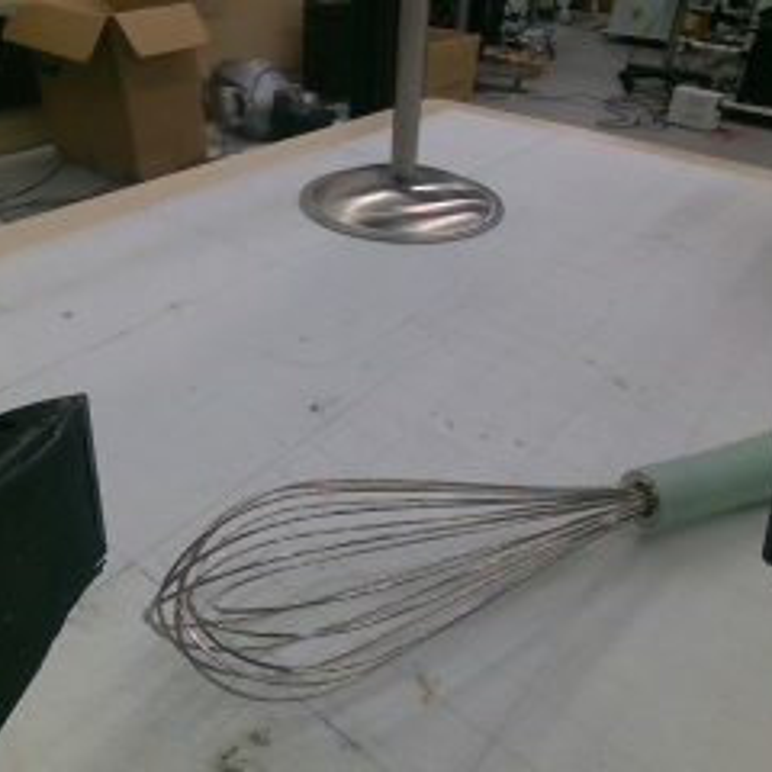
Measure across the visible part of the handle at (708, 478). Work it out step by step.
Physical size ≈ 2.0 cm
Edge pixels: (702, 456), (718, 512)
Size in the image = √((718 - 702)² + (512 - 456)²) = 58 px
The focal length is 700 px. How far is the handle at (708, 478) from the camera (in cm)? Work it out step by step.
Depth = focal length · physical size / size in the image = 700 · 2.0 / 58 = 24.1 cm
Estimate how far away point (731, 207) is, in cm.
54.0
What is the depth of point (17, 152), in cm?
247.0
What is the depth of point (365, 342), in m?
0.359
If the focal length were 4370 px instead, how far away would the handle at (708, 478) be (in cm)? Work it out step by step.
Depth = focal length · physical size / size in the image = 4370 · 2.0 / 58 = 150.7 cm
